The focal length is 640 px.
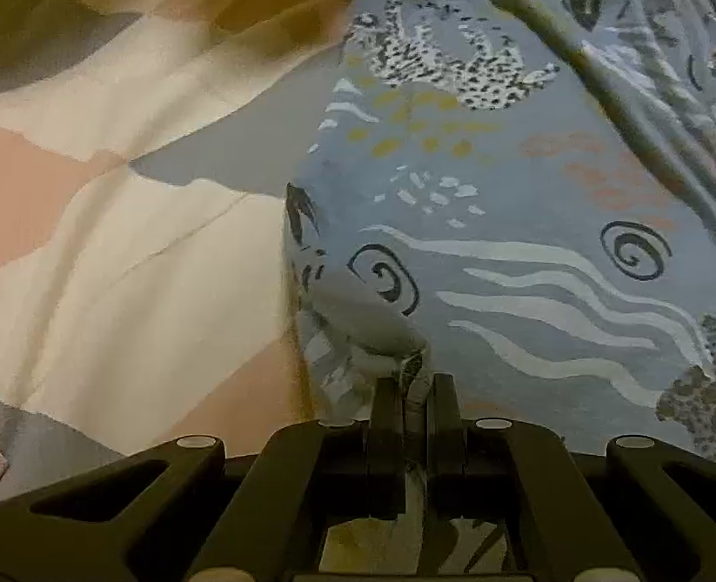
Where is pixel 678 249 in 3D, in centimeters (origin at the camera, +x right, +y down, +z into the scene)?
(14.9, -1.8, 27.3)

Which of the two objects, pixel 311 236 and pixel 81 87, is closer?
pixel 311 236

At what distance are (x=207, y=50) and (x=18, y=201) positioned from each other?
0.131 meters

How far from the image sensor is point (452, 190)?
0.887 ft

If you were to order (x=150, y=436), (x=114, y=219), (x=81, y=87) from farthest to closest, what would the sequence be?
(x=81, y=87) → (x=114, y=219) → (x=150, y=436)

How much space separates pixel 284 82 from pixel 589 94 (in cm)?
15.8

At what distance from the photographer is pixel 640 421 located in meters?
0.240

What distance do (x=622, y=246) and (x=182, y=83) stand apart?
232mm

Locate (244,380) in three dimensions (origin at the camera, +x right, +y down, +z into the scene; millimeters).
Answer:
(-43, 34, 238)

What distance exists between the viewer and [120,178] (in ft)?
0.913

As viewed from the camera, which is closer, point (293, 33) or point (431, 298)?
point (431, 298)

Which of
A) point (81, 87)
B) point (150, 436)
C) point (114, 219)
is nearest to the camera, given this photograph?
point (150, 436)

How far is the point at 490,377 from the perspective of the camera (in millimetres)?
239

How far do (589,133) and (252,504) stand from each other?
0.901 ft

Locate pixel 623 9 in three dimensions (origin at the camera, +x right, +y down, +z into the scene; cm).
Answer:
(15.8, -16.8, 33.5)

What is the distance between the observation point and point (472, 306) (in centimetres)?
24.9

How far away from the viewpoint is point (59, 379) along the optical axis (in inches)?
9.31

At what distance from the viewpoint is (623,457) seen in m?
0.081

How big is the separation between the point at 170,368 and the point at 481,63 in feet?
0.688

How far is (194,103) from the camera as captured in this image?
1.000 feet

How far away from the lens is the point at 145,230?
0.265 meters

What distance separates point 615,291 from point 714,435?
7.7cm

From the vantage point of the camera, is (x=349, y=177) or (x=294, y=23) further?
(x=294, y=23)
